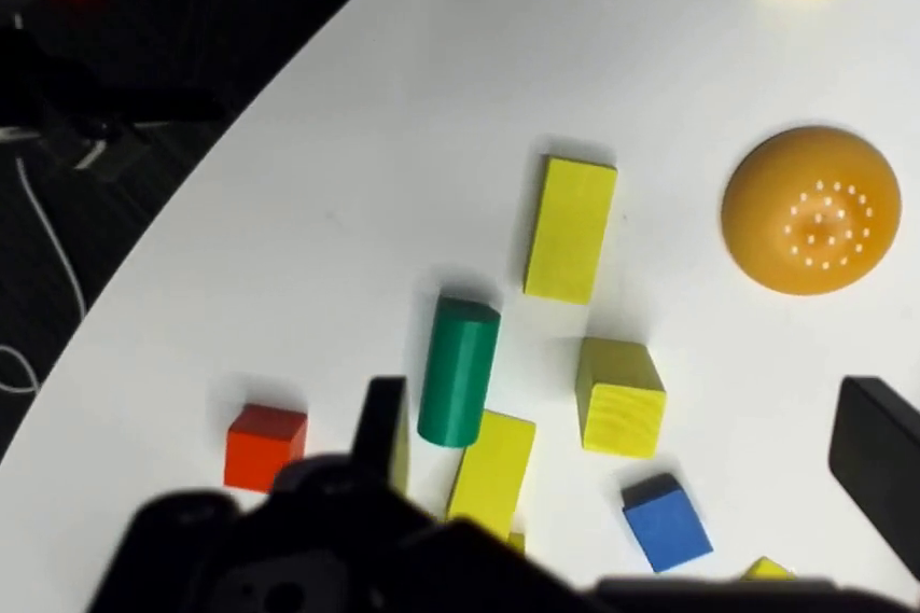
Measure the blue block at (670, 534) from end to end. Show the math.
Real size ≈ 3.5 cm
Edges: (651, 496), (683, 561)
Apparent size = √((683 - 651)² + (561 - 496)²) = 72 px
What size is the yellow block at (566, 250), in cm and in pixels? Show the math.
Real size ≈ 5.7 cm
Edges: (557, 299), (583, 162)
Apparent size = √((583 - 557)² + (299 - 162)²) = 139 px
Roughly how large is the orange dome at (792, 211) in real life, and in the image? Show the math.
Real size ≈ 7.0 cm
Edges: (722, 211), (901, 211)
Apparent size = 901 - 722 = 179 px
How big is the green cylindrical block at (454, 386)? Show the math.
Real size ≈ 6.3 cm
Edges: (444, 446), (470, 302)
Apparent size = √((470 - 444)² + (446 - 302)²) = 146 px
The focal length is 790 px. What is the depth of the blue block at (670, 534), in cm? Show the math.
Depth = focal length · real size / apparent size = 790 · 3.5 / 72 = 38.4 cm
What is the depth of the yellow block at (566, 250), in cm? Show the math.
Depth = focal length · real size / apparent size = 790 · 5.7 / 139 = 32.4 cm
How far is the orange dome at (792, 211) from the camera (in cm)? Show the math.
Depth = focal length · real size / apparent size = 790 · 7.0 / 179 = 30.9 cm
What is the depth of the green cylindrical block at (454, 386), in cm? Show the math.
Depth = focal length · real size / apparent size = 790 · 6.3 / 146 = 34.1 cm
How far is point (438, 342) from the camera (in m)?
0.331
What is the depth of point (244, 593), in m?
0.109
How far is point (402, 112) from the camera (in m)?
0.333
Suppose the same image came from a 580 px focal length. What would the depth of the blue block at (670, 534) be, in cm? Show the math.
Depth = focal length · real size / apparent size = 580 · 3.5 / 72 = 28.2 cm
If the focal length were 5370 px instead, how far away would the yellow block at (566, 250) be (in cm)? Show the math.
Depth = focal length · real size / apparent size = 5370 · 5.7 / 139 = 220.2 cm
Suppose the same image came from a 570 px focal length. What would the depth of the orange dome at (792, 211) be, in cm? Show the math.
Depth = focal length · real size / apparent size = 570 · 7.0 / 179 = 22.3 cm
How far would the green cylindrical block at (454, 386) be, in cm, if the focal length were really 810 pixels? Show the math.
Depth = focal length · real size / apparent size = 810 · 6.3 / 146 = 35.0 cm
